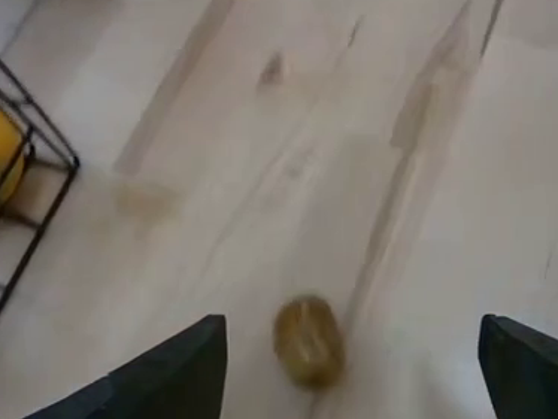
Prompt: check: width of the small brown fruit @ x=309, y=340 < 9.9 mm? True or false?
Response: false

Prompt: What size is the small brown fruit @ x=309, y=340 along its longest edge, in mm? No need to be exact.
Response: 30 mm

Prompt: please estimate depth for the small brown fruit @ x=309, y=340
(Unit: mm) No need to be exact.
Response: 155 mm

